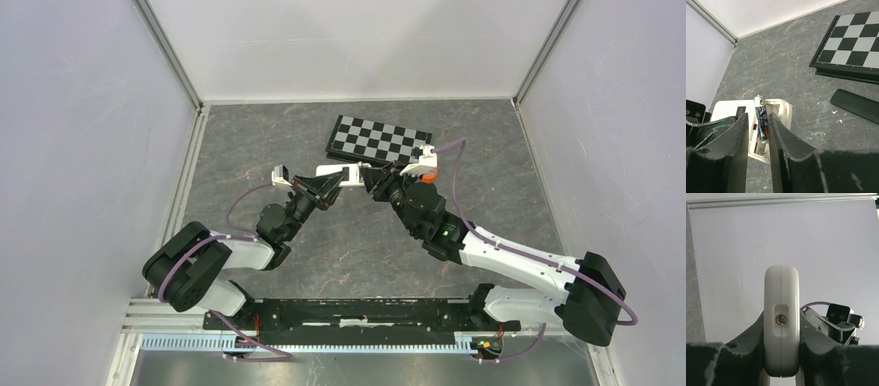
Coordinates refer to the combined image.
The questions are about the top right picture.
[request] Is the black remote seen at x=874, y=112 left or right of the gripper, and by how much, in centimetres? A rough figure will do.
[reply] Roughly 21cm right for the black remote seen at x=874, y=112.
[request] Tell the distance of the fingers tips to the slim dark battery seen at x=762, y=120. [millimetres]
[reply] That's about 8mm.
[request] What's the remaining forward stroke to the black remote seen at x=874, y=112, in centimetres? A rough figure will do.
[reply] Around 10cm to go.
